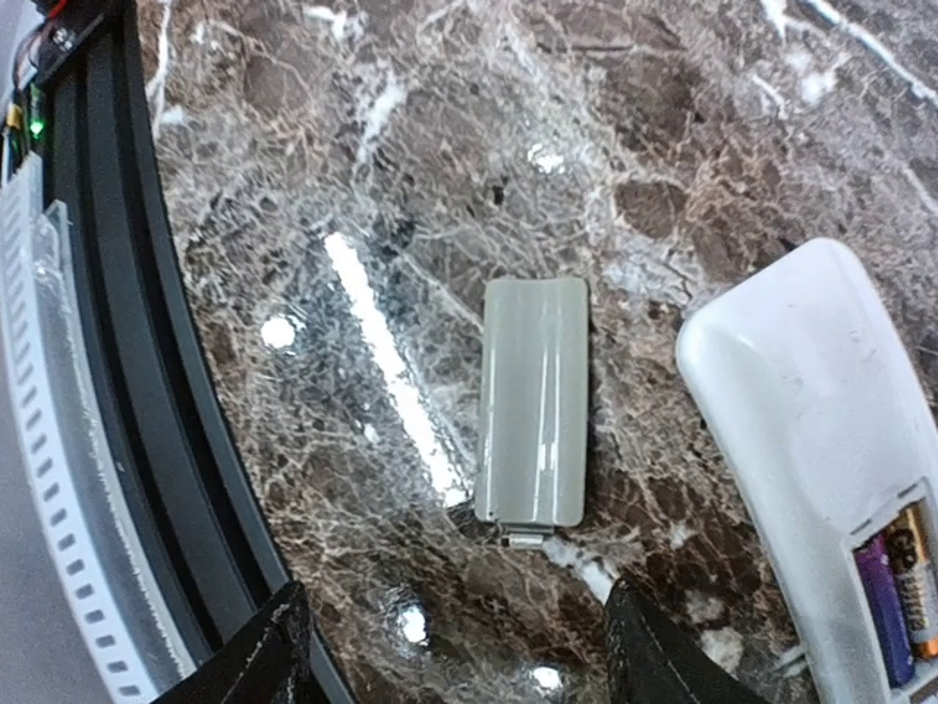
If the gripper must move toward the purple battery located at (871, 558), should it shift right or left in this view?
A) right
B) left
A)
In the camera image, with column numbers increasing leftward, does the purple battery located at (871, 558) have a smaller or larger column number than the gripper?
A) smaller
B) larger
A)
